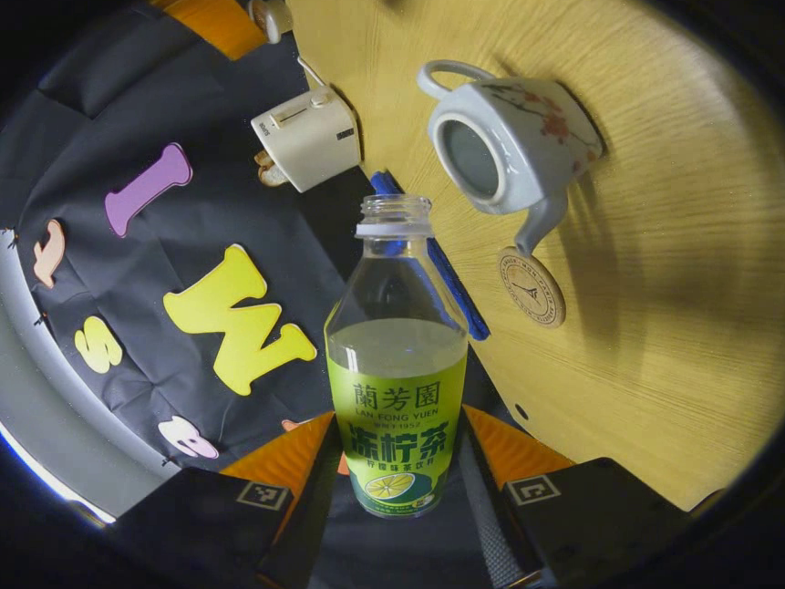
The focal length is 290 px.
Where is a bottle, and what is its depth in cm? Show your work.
Position in the image: (396, 325)
Endpoints: (328, 361), (467, 349)
Span in pixels = sqrt((467 - 328)^2 + (361 - 349)^2) = 140 px
Real span: about 5.4 cm
Depth = focal length * real span / span in pixels = 290 * 5.4 / 140 = 11.2 cm
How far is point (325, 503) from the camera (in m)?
0.078
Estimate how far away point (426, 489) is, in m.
0.115
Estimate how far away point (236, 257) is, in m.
0.602
